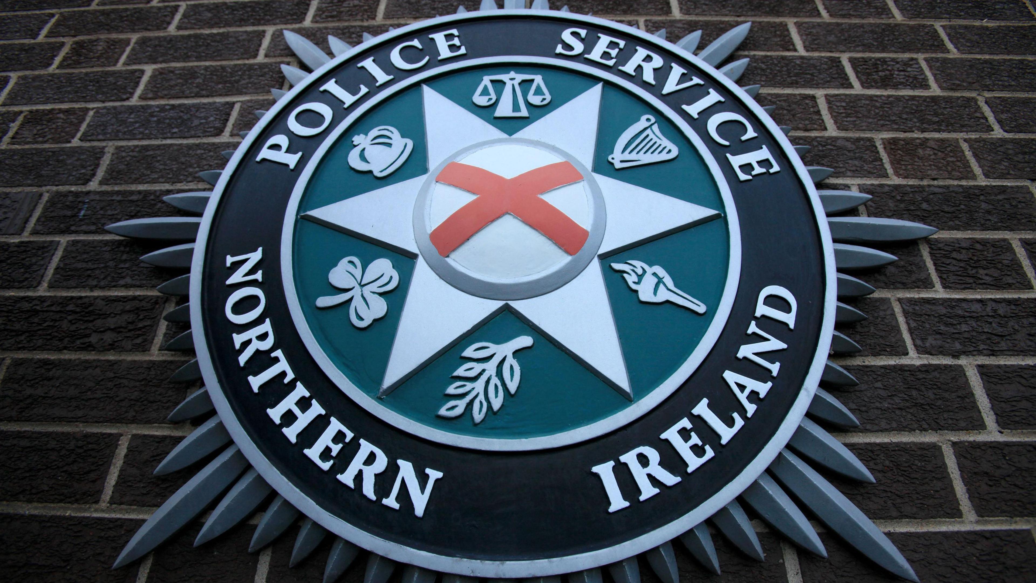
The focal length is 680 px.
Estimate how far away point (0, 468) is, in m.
0.823
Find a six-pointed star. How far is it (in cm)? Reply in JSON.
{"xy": [548, 309], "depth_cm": 79.6}
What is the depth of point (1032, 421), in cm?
80.7
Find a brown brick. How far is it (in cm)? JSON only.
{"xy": [906, 113], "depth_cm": 101.2}
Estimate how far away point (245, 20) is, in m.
1.143
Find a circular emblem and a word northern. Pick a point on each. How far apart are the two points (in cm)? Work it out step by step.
Circular emblem: at (512, 296), depth ≈ 80.0 cm
Word northern: at (304, 403), depth ≈ 77.3 cm
Offset across the image ≈ 26.5 cm
Depth offset = 80.0 − 77.3 = 2.7 cm
Straight-line distance = √(offset across the image² + depth offset²) = √(26.5² + 2.7²) = 26.6 cm
